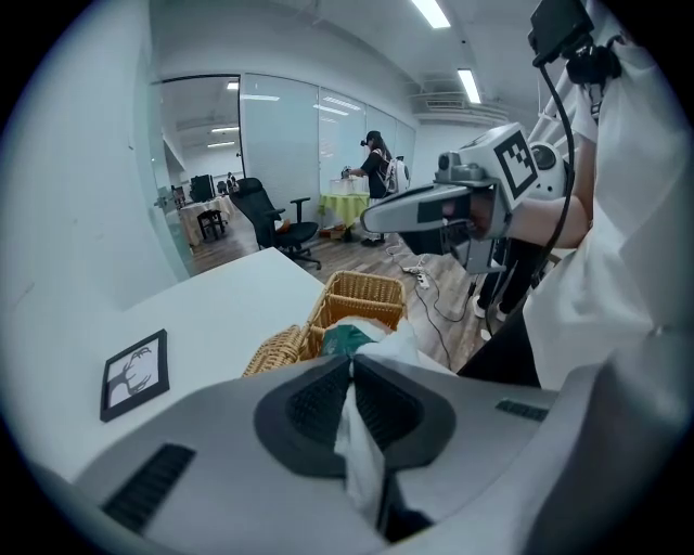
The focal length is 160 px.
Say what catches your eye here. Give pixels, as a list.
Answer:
- wicker box (277,350)
- white tissue (363,456)
- green tissue pack (345,339)

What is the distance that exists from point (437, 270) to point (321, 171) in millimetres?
2120

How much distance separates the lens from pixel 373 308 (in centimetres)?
26.5

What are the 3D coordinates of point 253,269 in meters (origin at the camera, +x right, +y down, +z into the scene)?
(-0.291, -0.018, 0.458)

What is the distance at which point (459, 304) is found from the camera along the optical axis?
1.429 m

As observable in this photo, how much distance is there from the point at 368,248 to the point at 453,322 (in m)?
1.454

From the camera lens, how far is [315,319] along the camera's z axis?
9.04 inches

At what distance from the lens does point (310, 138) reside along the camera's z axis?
69.78 inches

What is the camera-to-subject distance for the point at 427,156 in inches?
126.12

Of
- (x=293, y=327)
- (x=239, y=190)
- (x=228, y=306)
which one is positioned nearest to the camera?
(x=293, y=327)

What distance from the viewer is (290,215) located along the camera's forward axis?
82.59 inches

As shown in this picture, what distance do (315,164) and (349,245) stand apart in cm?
127.7

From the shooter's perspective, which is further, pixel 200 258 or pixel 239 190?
pixel 200 258

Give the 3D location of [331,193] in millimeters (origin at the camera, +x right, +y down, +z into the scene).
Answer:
(-233, -1135, 2108)

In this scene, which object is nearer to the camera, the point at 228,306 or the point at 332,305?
the point at 332,305

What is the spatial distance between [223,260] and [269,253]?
1.870 meters

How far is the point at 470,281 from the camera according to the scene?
67.95 inches

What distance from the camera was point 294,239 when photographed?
1428 mm
